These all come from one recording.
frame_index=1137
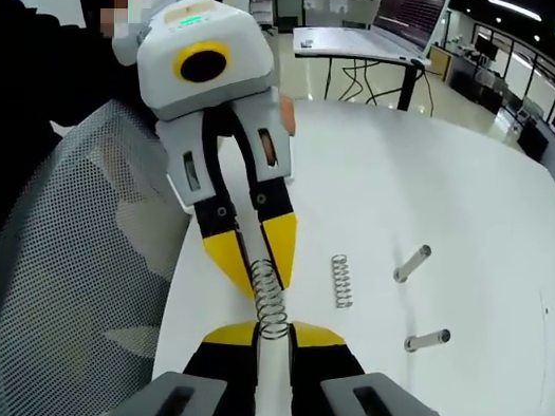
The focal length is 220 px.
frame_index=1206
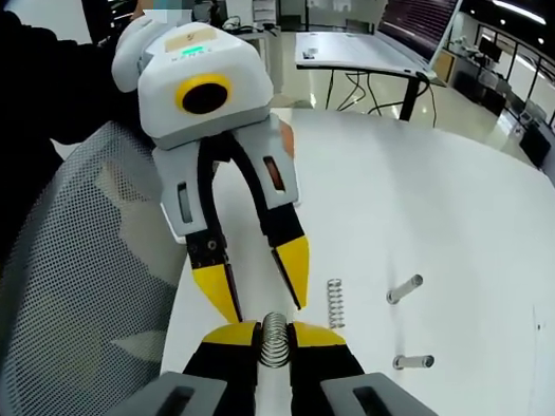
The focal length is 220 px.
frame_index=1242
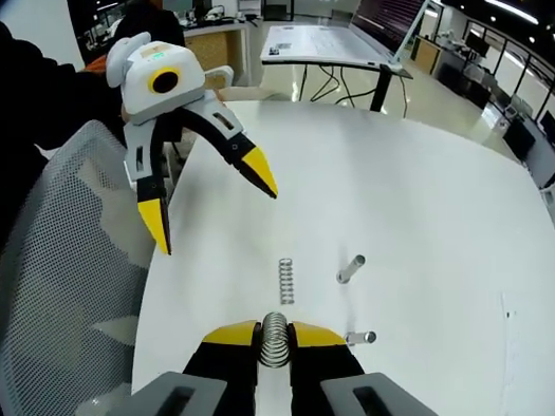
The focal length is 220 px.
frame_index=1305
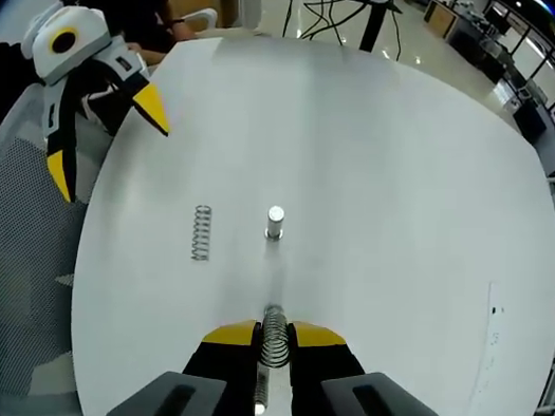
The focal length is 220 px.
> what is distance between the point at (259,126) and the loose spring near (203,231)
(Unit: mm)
about 143 millimetres
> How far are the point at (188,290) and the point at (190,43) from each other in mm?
about 464 millimetres
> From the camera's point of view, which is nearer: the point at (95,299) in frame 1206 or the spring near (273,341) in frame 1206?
the spring near (273,341) in frame 1206
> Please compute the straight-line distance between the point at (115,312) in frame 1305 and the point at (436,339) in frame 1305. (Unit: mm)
about 363 millimetres
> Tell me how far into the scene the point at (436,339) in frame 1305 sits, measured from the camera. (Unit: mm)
about 178 millimetres
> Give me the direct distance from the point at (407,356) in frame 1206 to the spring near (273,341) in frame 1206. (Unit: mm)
about 178 millimetres
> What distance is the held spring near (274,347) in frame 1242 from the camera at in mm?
about 95 millimetres
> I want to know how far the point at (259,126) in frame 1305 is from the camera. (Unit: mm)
about 262 millimetres
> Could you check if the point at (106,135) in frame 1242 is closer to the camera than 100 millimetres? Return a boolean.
false
